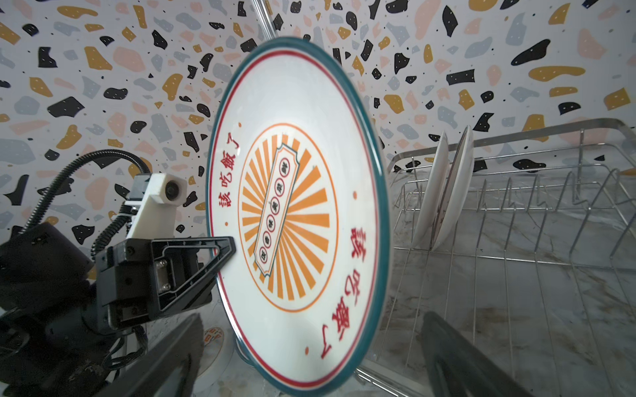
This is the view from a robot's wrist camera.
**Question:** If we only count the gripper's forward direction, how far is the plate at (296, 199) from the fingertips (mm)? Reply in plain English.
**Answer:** Counting only the direction the gripper points, the plate at (296, 199) is ahead of the jaw tips by 64 millimetres.

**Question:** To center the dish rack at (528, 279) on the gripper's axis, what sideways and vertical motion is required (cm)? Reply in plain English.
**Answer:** The alignment correction needed for the dish rack at (528, 279) in the gripper frame is 28.3 centimetres to the right and 13.1 centimetres down.

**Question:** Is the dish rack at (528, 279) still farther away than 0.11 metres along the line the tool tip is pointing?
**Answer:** yes

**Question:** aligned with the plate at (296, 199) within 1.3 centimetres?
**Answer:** no

